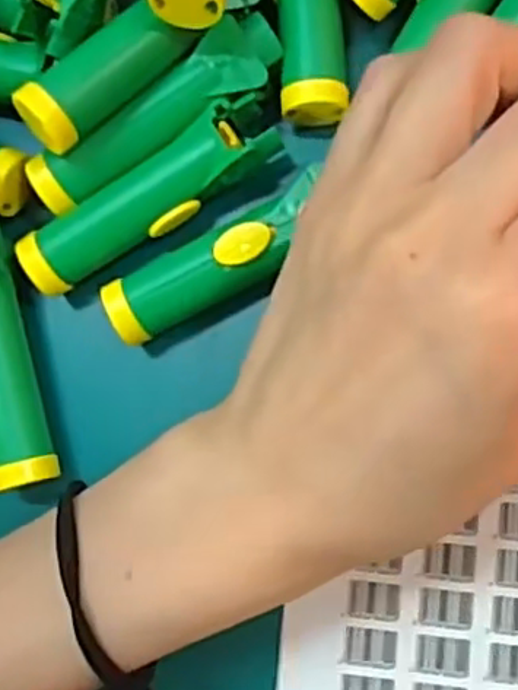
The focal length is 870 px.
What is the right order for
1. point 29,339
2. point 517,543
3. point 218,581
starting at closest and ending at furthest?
point 218,581, point 517,543, point 29,339

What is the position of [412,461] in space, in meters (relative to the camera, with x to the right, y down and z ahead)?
(0.032, 0.024, 0.177)

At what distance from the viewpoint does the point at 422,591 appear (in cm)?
23.7

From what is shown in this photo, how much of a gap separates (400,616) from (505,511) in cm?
4.1

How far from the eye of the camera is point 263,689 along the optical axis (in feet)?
0.786

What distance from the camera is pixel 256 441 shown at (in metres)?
0.197

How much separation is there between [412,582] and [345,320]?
9.5 cm

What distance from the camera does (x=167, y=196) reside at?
0.248 m

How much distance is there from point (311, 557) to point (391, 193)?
0.081 metres

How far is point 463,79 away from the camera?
0.574ft

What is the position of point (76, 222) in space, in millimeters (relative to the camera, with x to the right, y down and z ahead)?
(-51, -34, 250)

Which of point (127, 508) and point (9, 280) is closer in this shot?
point (127, 508)

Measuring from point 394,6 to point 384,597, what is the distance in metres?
0.165

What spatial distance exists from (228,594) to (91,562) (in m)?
0.033

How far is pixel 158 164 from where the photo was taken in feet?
0.818

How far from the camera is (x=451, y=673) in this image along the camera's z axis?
23.3 cm

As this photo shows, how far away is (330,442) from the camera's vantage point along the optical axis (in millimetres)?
184

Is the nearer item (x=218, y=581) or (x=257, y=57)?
(x=218, y=581)

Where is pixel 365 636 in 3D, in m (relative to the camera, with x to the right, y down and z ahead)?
(0.030, 0.081, 0.238)

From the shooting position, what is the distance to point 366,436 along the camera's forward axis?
0.178m

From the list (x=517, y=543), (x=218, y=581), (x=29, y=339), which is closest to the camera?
(x=218, y=581)

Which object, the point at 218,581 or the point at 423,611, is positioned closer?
the point at 218,581

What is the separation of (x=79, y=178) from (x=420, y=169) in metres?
0.112
